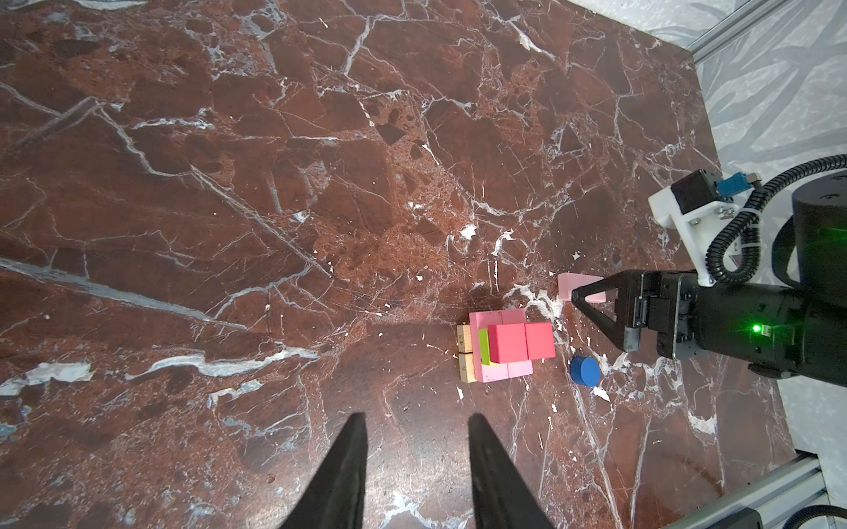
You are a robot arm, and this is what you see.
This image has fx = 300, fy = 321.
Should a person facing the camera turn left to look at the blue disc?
Yes
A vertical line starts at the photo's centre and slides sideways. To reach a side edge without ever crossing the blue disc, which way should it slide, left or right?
Left
